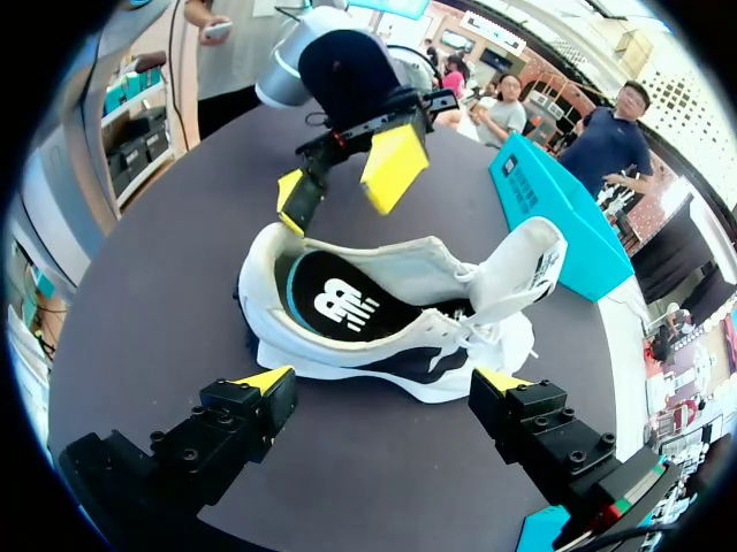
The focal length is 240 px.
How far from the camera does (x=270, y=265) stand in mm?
120

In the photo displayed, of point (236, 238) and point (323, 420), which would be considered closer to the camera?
point (323, 420)

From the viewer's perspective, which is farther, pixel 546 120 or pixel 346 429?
pixel 546 120

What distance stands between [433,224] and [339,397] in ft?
0.896

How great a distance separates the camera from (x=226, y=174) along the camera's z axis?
0.286m

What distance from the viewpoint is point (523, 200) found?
400mm

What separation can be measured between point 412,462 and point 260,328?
0.176 m

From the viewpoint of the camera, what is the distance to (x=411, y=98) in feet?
0.433

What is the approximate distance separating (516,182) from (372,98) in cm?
41.9

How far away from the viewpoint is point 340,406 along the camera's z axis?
18.9 cm

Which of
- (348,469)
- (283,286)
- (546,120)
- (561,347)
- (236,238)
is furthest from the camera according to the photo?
(546,120)

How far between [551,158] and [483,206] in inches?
13.13

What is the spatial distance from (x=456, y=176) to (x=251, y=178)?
1.331 ft

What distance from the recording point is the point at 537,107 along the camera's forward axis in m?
3.098

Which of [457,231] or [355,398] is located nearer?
[355,398]

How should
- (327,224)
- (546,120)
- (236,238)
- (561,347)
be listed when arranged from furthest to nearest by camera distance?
(546,120) → (561,347) → (327,224) → (236,238)

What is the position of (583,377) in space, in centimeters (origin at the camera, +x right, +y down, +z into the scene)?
(35.0, 16.7, 29.5)

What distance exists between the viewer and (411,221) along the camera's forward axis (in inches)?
13.50

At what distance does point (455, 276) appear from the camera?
17.1 centimetres

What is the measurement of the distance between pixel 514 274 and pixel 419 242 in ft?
0.220

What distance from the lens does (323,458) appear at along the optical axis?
15.9cm

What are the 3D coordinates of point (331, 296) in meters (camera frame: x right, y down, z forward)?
(-0.036, 0.009, 0.158)

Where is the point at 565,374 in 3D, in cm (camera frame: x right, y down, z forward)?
(28.9, 14.6, 28.6)
